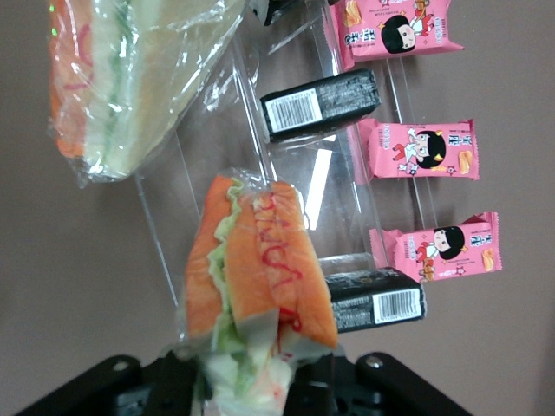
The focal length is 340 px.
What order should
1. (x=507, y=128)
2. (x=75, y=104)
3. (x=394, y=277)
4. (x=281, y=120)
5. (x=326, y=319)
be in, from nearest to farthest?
1. (x=326, y=319)
2. (x=75, y=104)
3. (x=281, y=120)
4. (x=394, y=277)
5. (x=507, y=128)

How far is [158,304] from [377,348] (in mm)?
247

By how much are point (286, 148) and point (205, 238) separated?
235 mm

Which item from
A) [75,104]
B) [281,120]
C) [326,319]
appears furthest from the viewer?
[281,120]

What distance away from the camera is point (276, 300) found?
9.9cm

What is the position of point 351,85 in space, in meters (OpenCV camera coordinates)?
(0.044, -0.077, 0.208)

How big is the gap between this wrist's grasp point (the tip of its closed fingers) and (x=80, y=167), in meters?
0.13

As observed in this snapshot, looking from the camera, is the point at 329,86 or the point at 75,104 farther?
the point at 329,86

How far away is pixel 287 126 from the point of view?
0.681 ft

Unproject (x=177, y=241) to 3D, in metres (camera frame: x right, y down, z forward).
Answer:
(-0.107, 0.034, 0.344)

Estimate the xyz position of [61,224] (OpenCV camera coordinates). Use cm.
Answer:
(-22.0, 1.6, 33.1)

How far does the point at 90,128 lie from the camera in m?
0.16

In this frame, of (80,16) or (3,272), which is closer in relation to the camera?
(80,16)

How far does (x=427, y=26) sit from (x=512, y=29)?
0.16 meters

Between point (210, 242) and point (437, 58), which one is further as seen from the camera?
point (437, 58)

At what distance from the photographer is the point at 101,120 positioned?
0.15m

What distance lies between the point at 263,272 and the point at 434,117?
334mm

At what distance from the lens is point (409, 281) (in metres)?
0.23

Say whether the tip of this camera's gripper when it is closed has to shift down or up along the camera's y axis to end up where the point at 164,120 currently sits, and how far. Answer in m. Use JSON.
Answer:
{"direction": "up", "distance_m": 0.099}

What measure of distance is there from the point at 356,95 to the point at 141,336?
31.4 cm

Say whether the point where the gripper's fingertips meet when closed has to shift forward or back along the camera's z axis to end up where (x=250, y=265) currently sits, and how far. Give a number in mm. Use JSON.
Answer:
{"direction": "back", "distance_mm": 46}

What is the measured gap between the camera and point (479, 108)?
0.37 m

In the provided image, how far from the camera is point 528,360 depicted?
40.1 centimetres

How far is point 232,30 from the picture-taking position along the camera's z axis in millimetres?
170

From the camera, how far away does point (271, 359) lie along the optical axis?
0.10m

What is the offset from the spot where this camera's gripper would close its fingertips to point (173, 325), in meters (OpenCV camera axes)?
(-0.103, 0.070, 0.196)

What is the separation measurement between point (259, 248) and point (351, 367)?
0.05m
